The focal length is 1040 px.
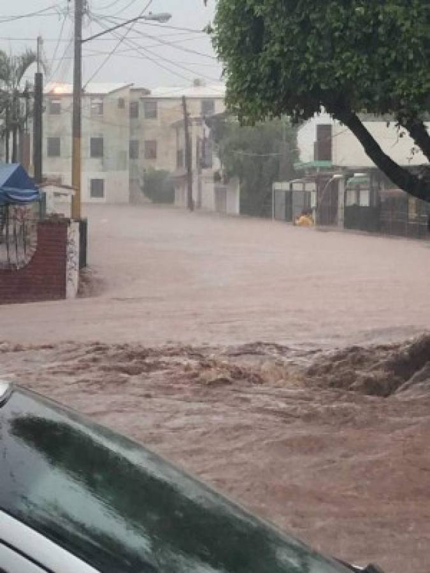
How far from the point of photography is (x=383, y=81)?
8656mm

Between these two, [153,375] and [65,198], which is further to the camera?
[65,198]

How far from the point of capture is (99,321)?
1689cm

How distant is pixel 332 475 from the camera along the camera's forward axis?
22.9 feet

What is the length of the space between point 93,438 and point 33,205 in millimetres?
23114

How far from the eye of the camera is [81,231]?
2472cm

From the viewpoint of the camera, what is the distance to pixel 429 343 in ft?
37.4

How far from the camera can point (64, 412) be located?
9.37 feet

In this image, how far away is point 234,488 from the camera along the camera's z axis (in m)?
6.66

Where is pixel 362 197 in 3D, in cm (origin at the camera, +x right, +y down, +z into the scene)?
(723, -437, 5134)

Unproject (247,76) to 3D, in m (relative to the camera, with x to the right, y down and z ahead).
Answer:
(0.29, -1.88, 9.36)

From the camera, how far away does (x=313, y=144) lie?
6316 cm

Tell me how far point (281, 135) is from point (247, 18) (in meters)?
58.8

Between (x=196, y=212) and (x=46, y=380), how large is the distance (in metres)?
65.1

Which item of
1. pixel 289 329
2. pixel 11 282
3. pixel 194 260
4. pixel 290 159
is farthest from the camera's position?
pixel 290 159

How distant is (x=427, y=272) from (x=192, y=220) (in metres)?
35.0

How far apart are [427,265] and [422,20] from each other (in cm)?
2087

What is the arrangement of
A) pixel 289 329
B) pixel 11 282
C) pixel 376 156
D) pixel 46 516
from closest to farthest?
pixel 46 516 < pixel 376 156 < pixel 289 329 < pixel 11 282

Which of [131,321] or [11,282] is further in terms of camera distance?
[11,282]

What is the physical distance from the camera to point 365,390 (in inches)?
420

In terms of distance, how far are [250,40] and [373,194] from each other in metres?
40.5

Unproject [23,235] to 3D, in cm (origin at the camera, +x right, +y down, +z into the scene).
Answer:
(-434, -115, 2372)

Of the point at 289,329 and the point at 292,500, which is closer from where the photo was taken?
the point at 292,500
